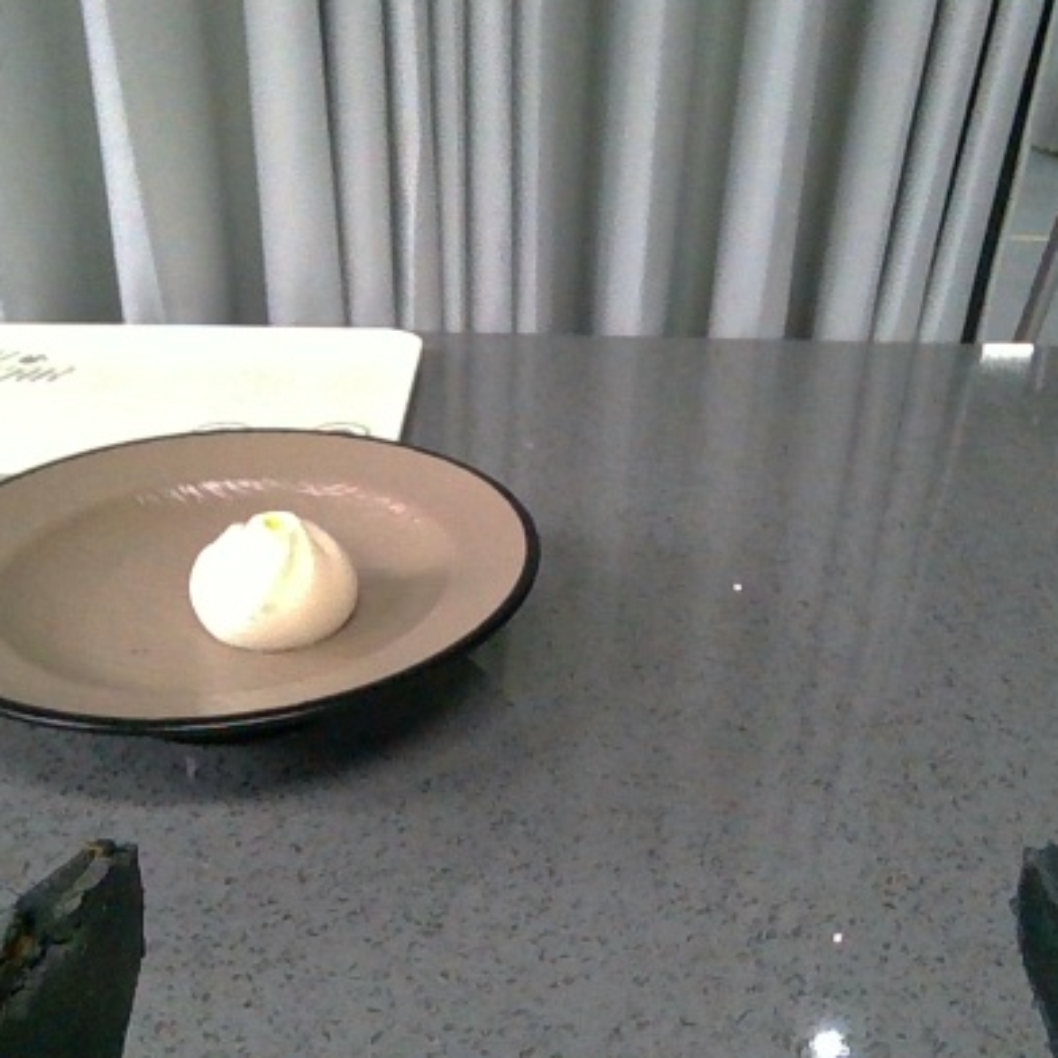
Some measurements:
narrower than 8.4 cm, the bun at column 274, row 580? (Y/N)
Y
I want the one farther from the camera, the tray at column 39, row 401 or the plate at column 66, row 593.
tray
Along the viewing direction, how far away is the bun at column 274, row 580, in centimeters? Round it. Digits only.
36
